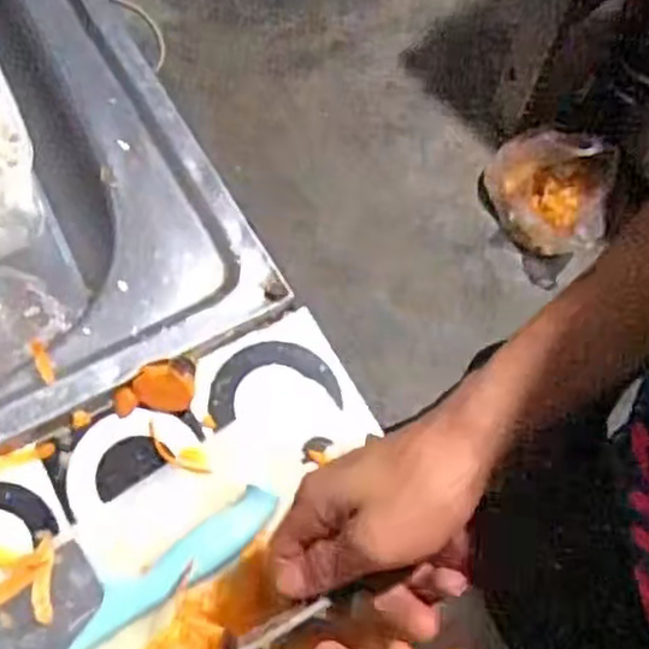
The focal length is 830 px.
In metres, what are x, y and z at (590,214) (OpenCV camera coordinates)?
(0.439, -0.184, 1.429)

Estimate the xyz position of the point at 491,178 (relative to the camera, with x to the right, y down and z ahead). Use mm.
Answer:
(298, -263, 1521)

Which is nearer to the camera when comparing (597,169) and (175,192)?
(175,192)

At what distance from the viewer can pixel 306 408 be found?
53.7cm

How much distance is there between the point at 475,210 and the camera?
1517 millimetres

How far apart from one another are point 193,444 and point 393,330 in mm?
931

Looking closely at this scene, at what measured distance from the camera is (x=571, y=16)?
1.350 metres

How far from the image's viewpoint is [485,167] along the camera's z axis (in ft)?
5.027

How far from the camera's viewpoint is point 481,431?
37.7cm

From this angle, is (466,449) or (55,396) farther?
(55,396)

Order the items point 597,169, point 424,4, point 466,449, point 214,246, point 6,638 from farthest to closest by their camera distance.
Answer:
point 424,4 > point 597,169 > point 214,246 > point 6,638 > point 466,449

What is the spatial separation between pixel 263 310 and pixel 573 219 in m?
1.004

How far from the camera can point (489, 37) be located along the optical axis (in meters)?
1.517

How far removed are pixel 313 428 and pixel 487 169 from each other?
3.596 feet

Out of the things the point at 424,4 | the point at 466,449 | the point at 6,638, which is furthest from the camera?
the point at 424,4

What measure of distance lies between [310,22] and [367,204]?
1.415 ft

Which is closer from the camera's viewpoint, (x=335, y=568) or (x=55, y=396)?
(x=335, y=568)

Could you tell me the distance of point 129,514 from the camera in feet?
1.638

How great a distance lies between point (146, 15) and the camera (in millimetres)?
1467

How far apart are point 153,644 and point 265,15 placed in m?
1.390

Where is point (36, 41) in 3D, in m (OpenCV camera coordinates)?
(-0.230, -0.227, 0.636)

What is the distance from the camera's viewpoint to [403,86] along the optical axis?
155.6 centimetres

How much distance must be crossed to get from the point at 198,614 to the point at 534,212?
3.666 feet
